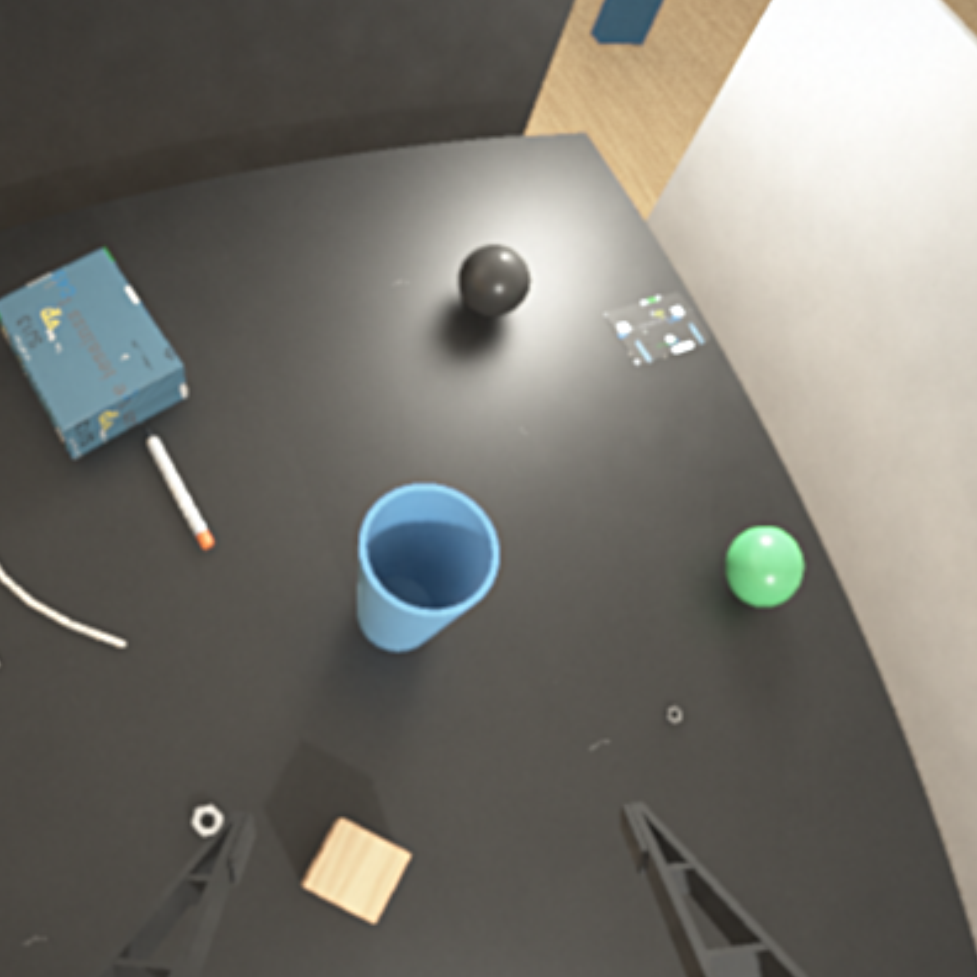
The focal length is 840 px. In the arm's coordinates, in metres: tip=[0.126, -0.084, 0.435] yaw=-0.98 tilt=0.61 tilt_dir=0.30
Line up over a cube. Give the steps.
Cube: at (356, 869)
Going straight down, the gripper lands at: (320, 849)
Error right in the picture ≈ 0.017 m
Error up in the picture ≈ -0.012 m
Picture right, in the arm's axes = (cos(yaw), sin(yaw)) = (cos(-0.98), sin(-0.98)) = (0.557, -0.830)
Picture up, in the arm's axes = (-sin(yaw), cos(yaw)) = (0.830, 0.557)
Move = error right × picture right + error up × picture up = 0.017 × (0.557, -0.830) + (-0.012) × (0.830, 0.557) = (0.000, -0.021) m
Goal = tip + move = (0.126, -0.084) + (0.000, -0.021) = (0.126, -0.105) m
Distance to move = √(0.000² + (-0.021)²) = 0.021 m
Lined up already (within 0.02 m)? 0.021 ≥ 0.02, so no
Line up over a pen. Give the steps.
Pen: at (178, 489)
Going straight down, the gripper lands at: (320, 849)
Error right in the picture ≈ -0.097 m
Error up in the picture ≈ 0.227 m
Picture right, in the arm's axes = (cos(yaw), sin(yaw)) = (cos(-0.98), sin(-0.98)) = (0.557, -0.830)
Picture up, in the arm's axes = (-sin(yaw), cos(yaw)) = (0.830, 0.557)
Move = error right × picture right + error up × picture up = -0.097 × (0.557, -0.830) + 0.227 × (0.830, 0.557) = (0.134, 0.207) m
Goal = tip + move = (0.126, -0.084) + (0.134, 0.207) = (0.260, 0.123) m
Distance to move = √(0.134² + 0.207²) = 0.247 m
Lined up already (within 0.02 m)? 0.247 ≥ 0.02, so no
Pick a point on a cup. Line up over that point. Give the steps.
Cup: at (423, 563)
Going straight down, the gripper lands at: (320, 849)
Error right in the picture ≈ 0.061 m
Error up in the picture ≈ 0.173 m
Picture right, in the arm's axes = (cos(yaw), sin(yaw)) = (cos(-0.98), sin(-0.98)) = (0.557, -0.830)
Picture up, in the arm's axes = (-sin(yaw), cos(yaw)) = (0.830, 0.557)
Move = error right × picture right + error up × picture up = 0.061 × (0.557, -0.830) + 0.173 × (0.830, 0.557) = (0.178, 0.046) m
Goal = tip + move = (0.126, -0.084) + (0.178, 0.046) = (0.304, -0.038) m
Distance to move = √(0.178² + 0.046²) = 0.184 m
Lined up already (within 0.02 m)? 0.184 ≥ 0.02, so no
